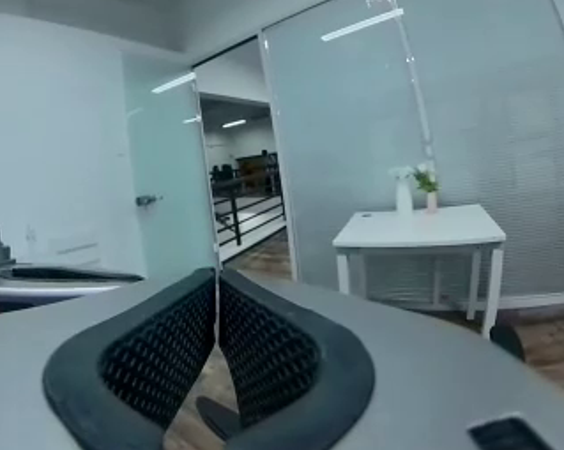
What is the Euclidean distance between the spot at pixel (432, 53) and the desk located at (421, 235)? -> 3.7 ft
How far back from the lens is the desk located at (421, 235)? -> 4.3 ft
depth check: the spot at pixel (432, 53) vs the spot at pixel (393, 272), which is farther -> the spot at pixel (393, 272)
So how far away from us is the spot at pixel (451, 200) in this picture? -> 5.4 ft
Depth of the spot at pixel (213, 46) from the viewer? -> 6.6 ft
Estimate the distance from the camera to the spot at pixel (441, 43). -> 4.5 ft
